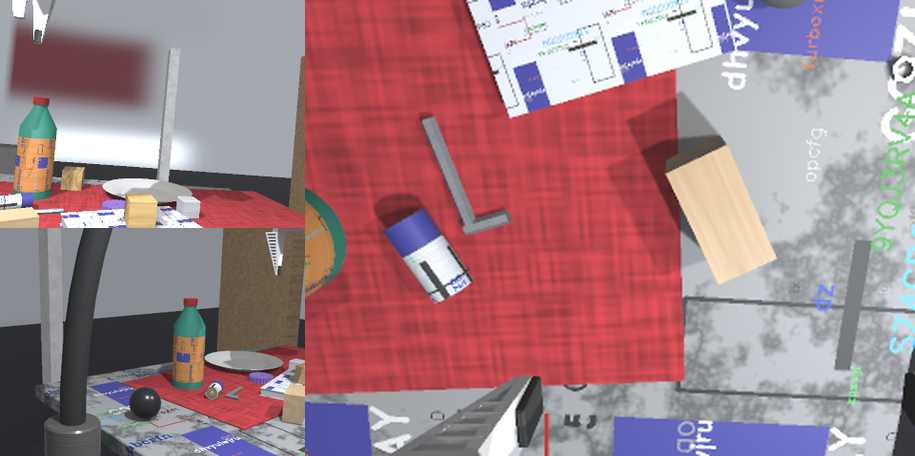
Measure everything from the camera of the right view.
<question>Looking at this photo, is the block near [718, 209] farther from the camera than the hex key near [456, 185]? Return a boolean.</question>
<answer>False</answer>
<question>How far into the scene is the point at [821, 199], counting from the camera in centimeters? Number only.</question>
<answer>38.8</answer>
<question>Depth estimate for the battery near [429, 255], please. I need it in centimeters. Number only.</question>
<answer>38.8</answer>
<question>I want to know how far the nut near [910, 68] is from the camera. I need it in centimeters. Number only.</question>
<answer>36.4</answer>
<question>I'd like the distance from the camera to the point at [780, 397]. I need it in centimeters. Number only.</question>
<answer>42.0</answer>
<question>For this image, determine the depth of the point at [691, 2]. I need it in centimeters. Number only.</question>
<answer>35.3</answer>
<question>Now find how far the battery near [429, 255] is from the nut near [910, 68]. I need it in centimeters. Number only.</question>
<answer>29.1</answer>
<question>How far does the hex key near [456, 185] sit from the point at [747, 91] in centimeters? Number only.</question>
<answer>17.5</answer>
